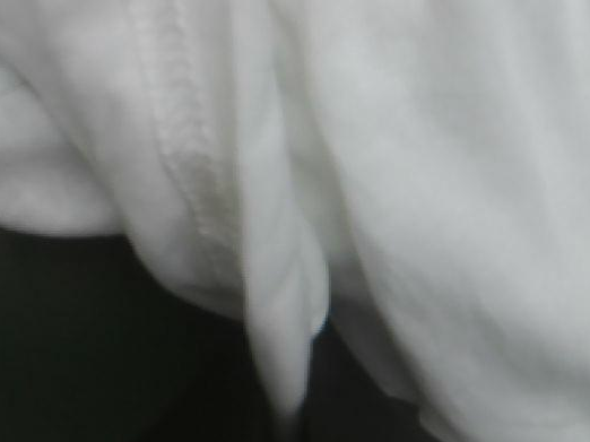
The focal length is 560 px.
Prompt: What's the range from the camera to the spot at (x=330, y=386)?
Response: I'd estimate 8.3 centimetres.

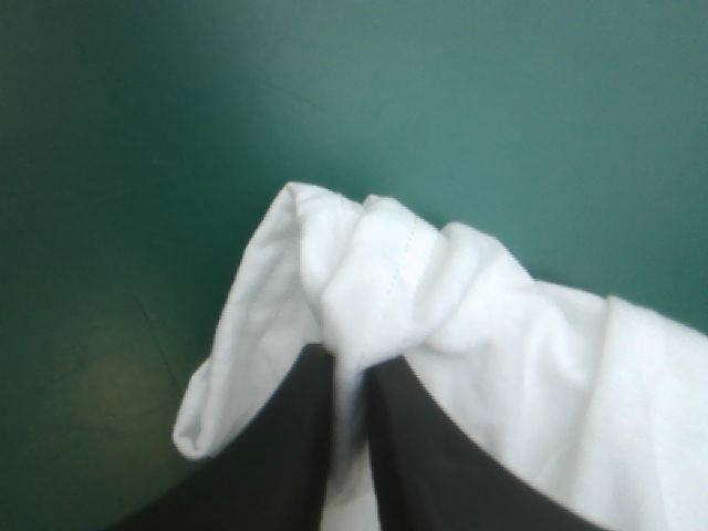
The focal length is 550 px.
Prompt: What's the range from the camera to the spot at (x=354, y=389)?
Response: I'd estimate 11.0 centimetres.

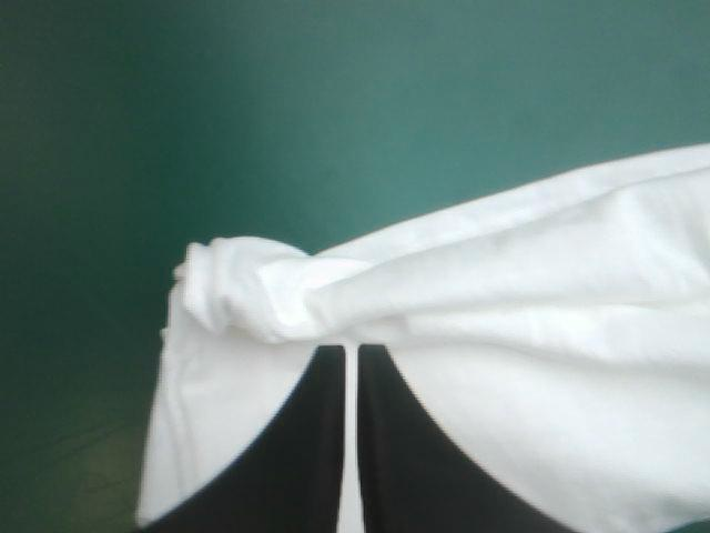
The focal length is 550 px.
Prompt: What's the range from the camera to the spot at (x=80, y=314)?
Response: I'd estimate 23.1 centimetres.

